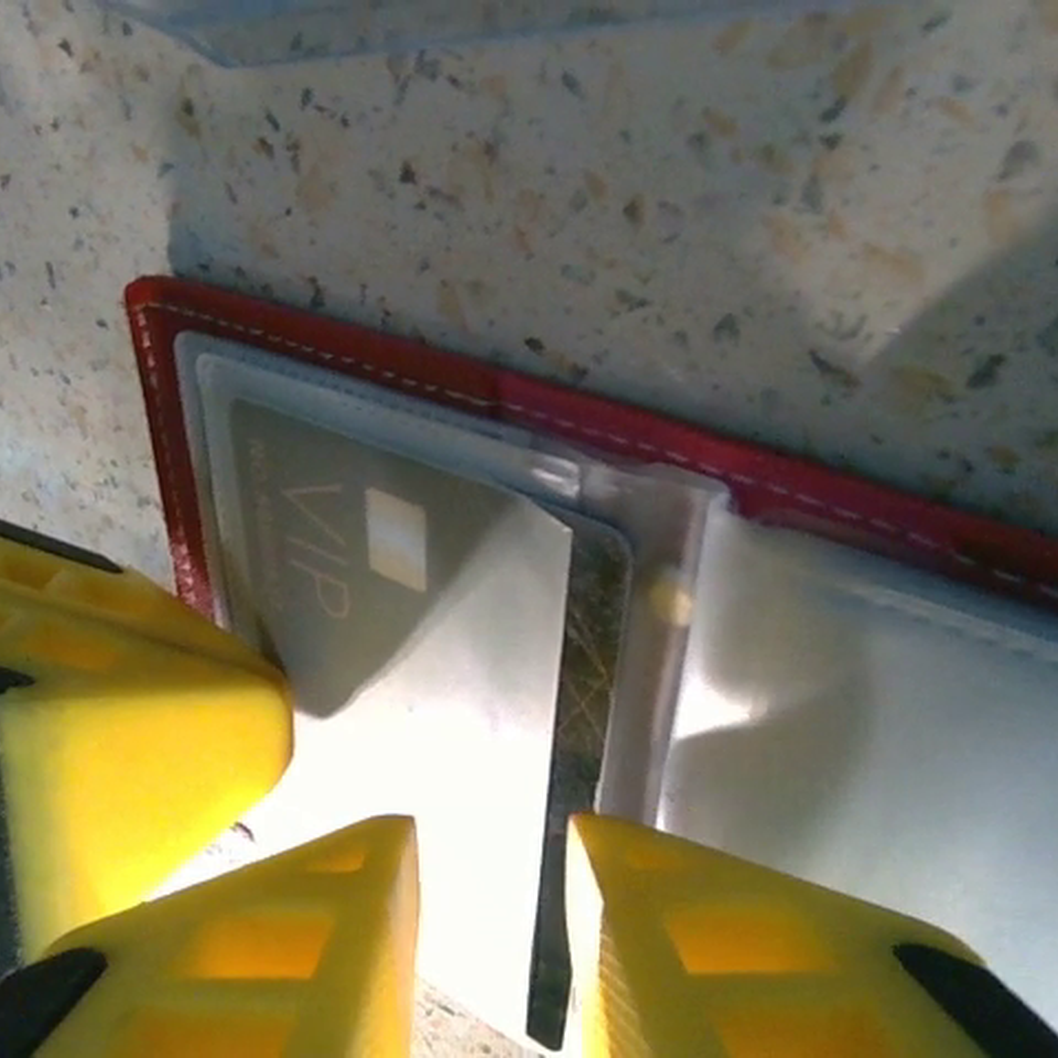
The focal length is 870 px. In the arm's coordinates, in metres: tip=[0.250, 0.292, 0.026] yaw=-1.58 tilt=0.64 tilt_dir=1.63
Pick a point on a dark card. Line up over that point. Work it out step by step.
Dark card: at (583, 706)
Spot straight below the gripper: (543, 802)
Offset right in the picture ≈ 0.005 m
Offset up in the picture ≈ 0.017 m
Picture right, in the arm's axes = (cos(yaw), sin(yaw)) = (cos(-1.58), sin(-1.58)) = (-0.009, -1.000)
Picture up, in the arm's axes = (-sin(yaw), cos(yaw)) = (1.000, -0.009)
Move = offset right × picture right + offset up × picture up = 0.005 × (-0.009, -1.000) + 0.017 × (1.000, -0.009) = (0.017, -0.005) m
Target = tip + move = (0.250, 0.292) + (0.017, -0.005) = (0.267, 0.287) m
Distance to move = √(0.017² + (-0.005)²) = 0.018 m
Lined up to begin with (within 0.02 m)? 0.018 < 0.02, so yes
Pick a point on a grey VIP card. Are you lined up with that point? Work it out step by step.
Grey VIP card: at (378, 565)
Spot straight below the gripper: (543, 802)
Offset right in the picture ≈ -0.023 m
Offset up in the picture ≈ 0.025 m
Picture right, in the arm's axes = (cos(yaw), sin(yaw)) = (cos(-1.58), sin(-1.58)) = (-0.009, -1.000)
Picture up, in the arm's axes = (-sin(yaw), cos(yaw)) = (1.000, -0.009)
Move = offset right × picture right + offset up × picture up = -0.023 × (-0.009, -1.000) + 0.025 × (1.000, -0.009) = (0.025, 0.023) m
Target = tip + move = (0.250, 0.292) + (0.025, 0.023) = (0.275, 0.315) m
Distance to move = √(0.025² + 0.023²) = 0.034 m
Lined up (within 0.02 m)? 0.034 ≥ 0.02, so no
